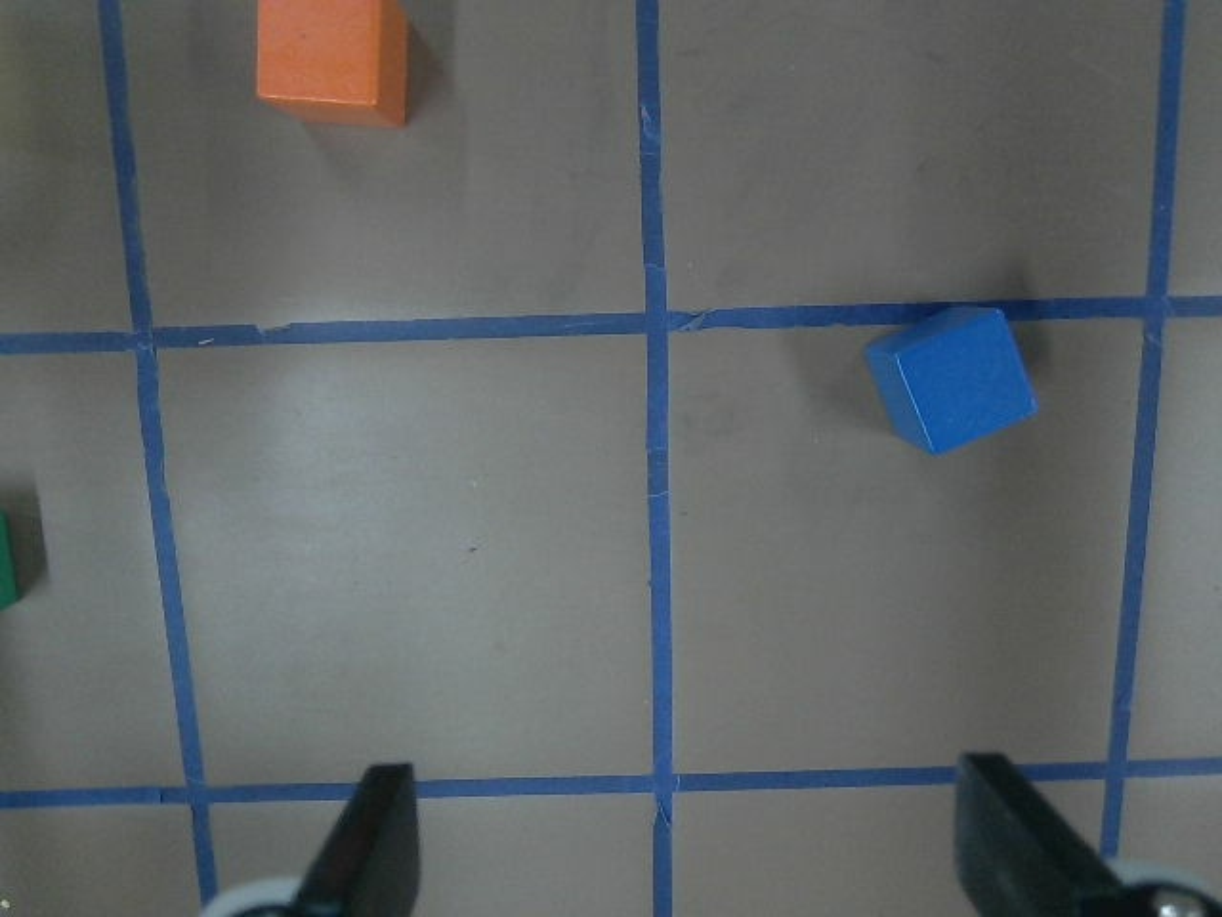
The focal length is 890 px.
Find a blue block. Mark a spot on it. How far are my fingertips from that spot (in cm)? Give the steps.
Where the fingertips would meet: at (680, 778), depth ~ 16.0 cm
Blue block: at (948, 373), depth ~ 37.5 cm
Ahead = object depth - fingertip depth = 37.5 - 16.0 = 21.5 cm
Right of the fingertips ~ 12.9 cm
Down from the fingertips ~ -9.4 cm
Total distance = sqrt(ahead**2 + right**2 + down**2) = sqrt(21.5**2 + 12.9**2 + (-9.4)**2) = 26.8 cm
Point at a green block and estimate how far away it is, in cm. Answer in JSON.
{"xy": [6, 549], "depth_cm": 43.7}
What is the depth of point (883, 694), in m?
0.456
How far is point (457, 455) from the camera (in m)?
0.435
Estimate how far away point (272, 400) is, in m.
0.431
